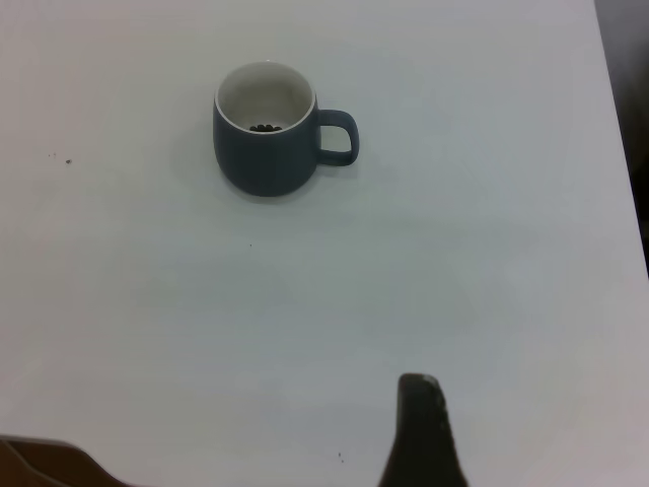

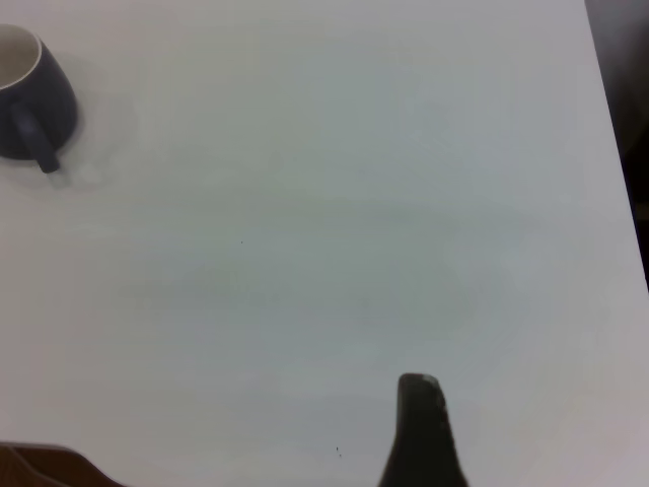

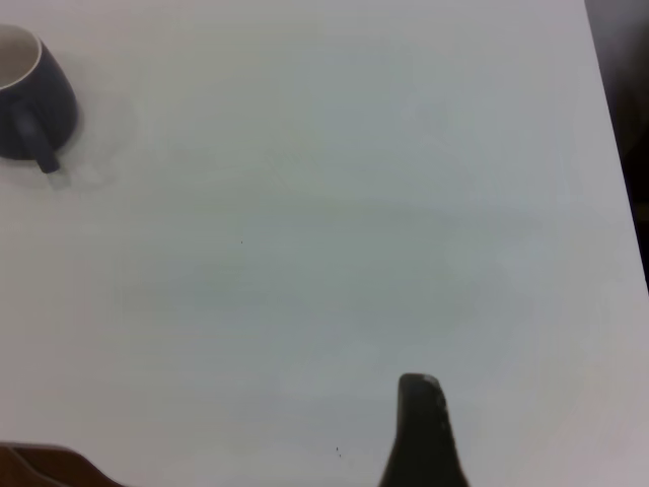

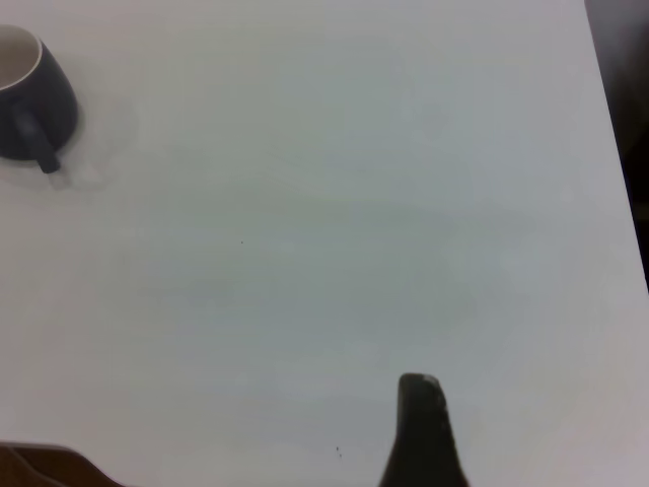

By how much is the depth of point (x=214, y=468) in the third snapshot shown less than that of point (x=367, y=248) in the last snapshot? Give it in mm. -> 88 millimetres
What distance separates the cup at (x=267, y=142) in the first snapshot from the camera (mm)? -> ~499 millimetres
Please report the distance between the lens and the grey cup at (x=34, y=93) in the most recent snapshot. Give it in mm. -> ~514 millimetres
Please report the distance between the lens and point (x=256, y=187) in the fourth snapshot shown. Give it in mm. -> ~563 millimetres
